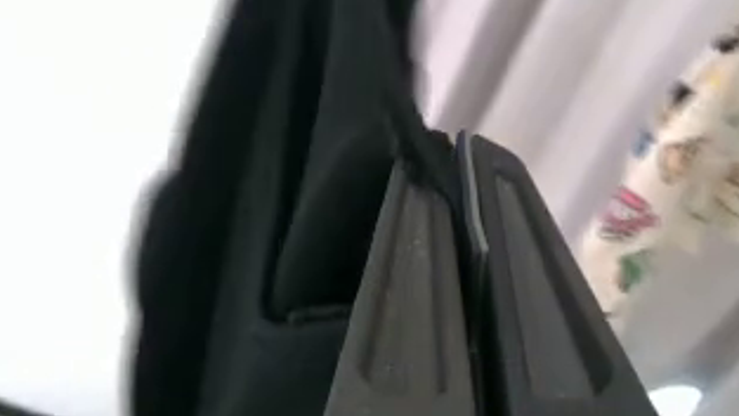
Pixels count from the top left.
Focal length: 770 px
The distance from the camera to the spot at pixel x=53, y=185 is 1.3 meters.
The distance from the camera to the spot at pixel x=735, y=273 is 1.1 meters.
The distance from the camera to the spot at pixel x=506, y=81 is 1.3 meters.
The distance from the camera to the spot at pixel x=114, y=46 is 1.5 meters.
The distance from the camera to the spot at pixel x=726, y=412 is 1.1 meters.
